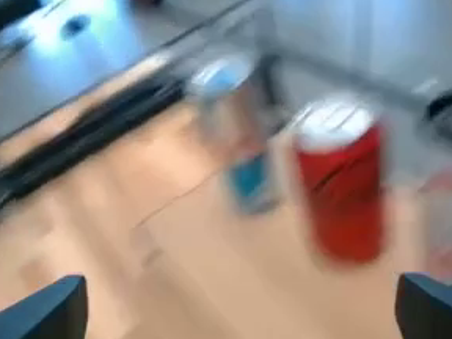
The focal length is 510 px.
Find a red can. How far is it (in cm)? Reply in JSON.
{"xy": [338, 124], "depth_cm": 33.4}
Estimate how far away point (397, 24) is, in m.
2.38
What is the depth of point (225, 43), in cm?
279.7
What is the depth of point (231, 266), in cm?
43.9
